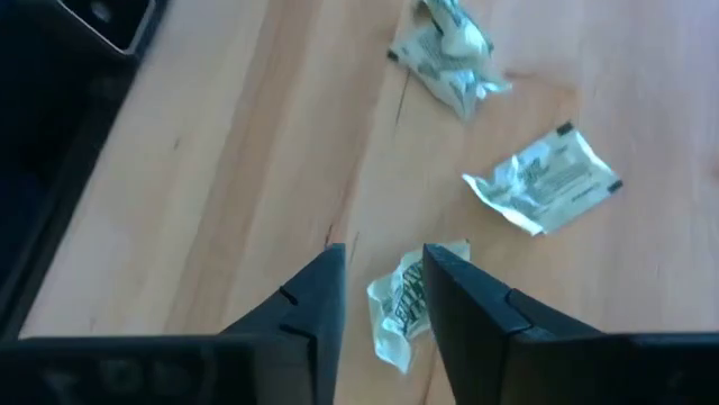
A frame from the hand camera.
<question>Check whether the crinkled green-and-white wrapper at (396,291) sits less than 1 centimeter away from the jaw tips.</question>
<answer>No</answer>
